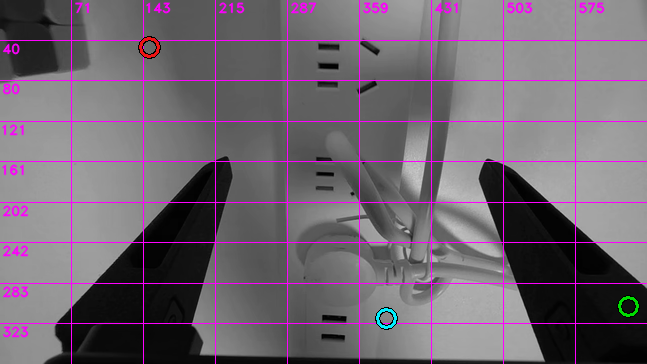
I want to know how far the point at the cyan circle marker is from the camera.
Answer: Around 0.213 metres.
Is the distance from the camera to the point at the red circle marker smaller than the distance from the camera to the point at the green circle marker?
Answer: No.
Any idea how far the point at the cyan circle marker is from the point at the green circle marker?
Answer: Around 0.158 metres.
